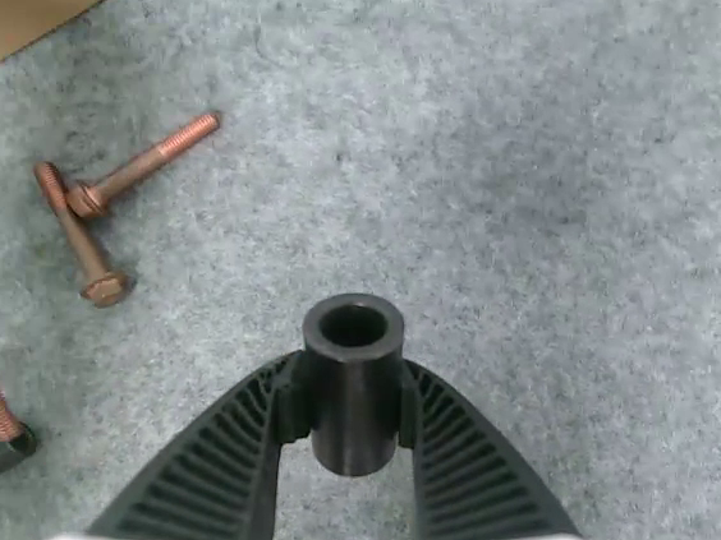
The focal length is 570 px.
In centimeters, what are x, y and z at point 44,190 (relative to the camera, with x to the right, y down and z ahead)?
(-14.6, -3.7, 27.5)

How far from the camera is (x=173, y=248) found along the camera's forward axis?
27.4cm

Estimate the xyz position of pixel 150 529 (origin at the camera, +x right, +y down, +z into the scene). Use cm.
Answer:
(-2.8, 3.5, 7.9)

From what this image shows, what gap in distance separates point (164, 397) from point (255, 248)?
7.9 centimetres

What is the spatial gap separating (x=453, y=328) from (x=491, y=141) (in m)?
0.09

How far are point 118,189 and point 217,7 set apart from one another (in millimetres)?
101

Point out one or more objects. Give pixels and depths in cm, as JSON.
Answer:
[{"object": "black sleeve", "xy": [352, 356], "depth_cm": 10.7}]

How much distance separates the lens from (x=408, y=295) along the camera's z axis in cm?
26.2

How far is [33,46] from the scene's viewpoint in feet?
0.95

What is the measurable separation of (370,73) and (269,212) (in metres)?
0.08

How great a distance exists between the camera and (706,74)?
0.26 meters

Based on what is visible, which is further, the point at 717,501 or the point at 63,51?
the point at 63,51

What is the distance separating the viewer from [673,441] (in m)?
0.24

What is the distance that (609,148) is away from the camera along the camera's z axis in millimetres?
261

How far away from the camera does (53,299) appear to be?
276 millimetres

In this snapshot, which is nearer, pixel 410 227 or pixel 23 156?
pixel 410 227

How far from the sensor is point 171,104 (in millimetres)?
281

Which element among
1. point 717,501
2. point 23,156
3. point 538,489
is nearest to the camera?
point 538,489
